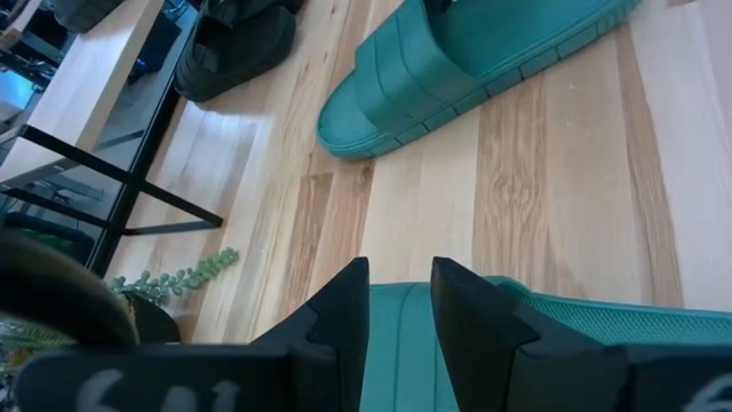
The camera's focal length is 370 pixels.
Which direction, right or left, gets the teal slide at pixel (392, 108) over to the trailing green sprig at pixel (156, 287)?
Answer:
Left
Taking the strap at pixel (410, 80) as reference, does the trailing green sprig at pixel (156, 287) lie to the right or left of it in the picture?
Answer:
Left
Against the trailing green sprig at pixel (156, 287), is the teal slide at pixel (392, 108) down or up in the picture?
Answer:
Up
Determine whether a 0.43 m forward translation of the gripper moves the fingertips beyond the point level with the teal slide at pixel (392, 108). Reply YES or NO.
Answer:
YES
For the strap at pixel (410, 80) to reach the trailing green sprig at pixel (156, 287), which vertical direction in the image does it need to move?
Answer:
Down
